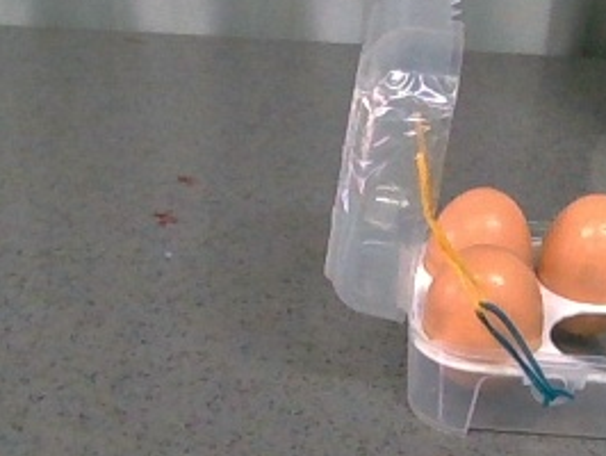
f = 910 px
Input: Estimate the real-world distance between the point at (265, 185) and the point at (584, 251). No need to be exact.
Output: approx. 22 cm
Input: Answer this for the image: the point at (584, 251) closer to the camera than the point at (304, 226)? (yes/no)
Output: yes
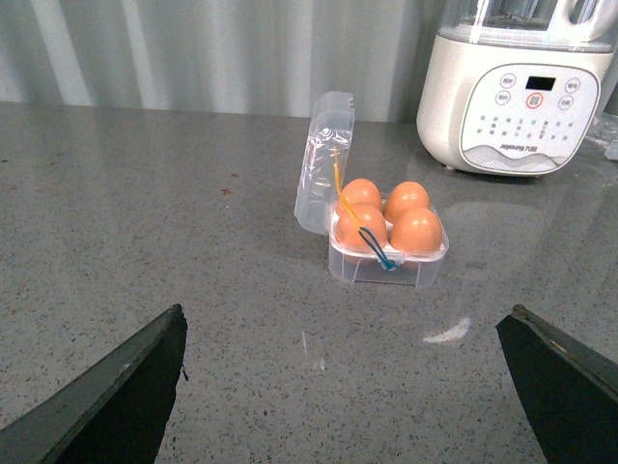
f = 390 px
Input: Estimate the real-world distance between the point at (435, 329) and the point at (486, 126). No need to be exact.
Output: approx. 31 cm
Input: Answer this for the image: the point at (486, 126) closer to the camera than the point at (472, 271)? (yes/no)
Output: no
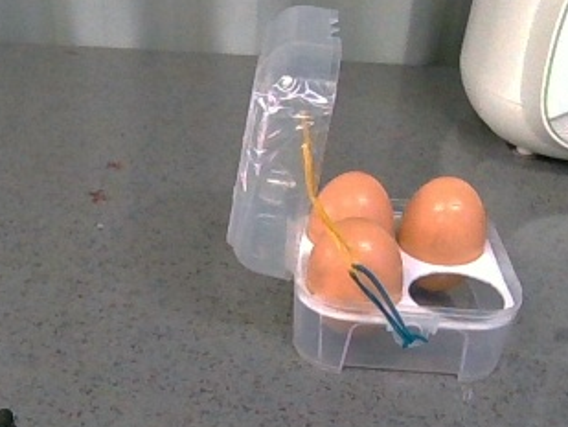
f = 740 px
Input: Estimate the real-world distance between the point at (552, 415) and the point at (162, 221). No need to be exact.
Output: approx. 24 cm
